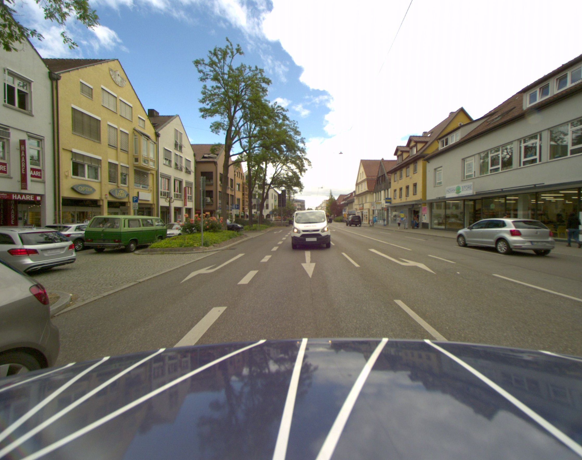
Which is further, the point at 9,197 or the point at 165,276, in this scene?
the point at 9,197

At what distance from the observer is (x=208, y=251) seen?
1234 centimetres

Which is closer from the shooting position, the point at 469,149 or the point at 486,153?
the point at 486,153

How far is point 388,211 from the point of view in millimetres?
39521

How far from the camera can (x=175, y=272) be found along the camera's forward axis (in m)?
8.32

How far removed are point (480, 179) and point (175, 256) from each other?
22.2 metres

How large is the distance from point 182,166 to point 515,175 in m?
36.3

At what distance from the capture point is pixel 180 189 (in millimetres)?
35344

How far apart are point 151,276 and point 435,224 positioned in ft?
88.7

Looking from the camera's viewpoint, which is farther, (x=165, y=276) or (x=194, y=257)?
(x=194, y=257)

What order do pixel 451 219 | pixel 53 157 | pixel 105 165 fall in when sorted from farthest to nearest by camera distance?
pixel 451 219 → pixel 105 165 → pixel 53 157

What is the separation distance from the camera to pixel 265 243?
16619 millimetres

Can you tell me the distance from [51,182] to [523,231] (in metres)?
26.7

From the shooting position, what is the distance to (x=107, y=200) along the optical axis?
72.0 ft

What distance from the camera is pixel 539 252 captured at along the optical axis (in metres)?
7.47

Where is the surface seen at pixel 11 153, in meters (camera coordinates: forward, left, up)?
(15.06, 16.60, 4.57)

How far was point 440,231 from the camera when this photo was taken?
21591 mm

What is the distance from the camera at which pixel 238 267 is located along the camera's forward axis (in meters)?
8.73

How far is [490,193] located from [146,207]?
33611 mm

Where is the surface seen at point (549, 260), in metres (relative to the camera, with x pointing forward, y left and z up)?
(8.02, -9.31, -1.09)

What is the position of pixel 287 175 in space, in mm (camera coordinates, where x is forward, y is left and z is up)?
(33235, 376, 7721)

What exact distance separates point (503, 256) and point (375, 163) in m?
49.8

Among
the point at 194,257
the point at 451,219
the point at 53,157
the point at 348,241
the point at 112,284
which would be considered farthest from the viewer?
the point at 451,219
